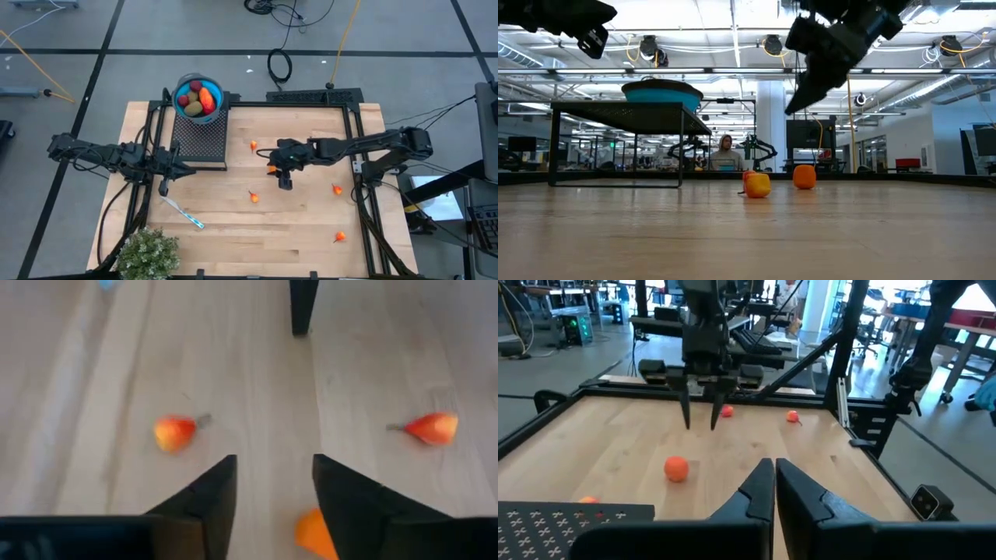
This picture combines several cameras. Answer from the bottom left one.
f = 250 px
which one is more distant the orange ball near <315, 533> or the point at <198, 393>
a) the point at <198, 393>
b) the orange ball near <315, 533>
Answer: a) the point at <198, 393>
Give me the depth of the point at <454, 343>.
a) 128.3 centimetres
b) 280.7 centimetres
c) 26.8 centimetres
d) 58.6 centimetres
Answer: c) 26.8 centimetres
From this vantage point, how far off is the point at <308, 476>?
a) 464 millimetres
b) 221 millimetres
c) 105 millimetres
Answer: b) 221 millimetres
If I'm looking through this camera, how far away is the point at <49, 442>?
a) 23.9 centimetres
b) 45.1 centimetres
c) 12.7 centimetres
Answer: a) 23.9 centimetres
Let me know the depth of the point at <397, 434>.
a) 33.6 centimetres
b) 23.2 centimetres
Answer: b) 23.2 centimetres
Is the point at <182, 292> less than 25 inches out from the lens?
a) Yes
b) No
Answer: a) Yes
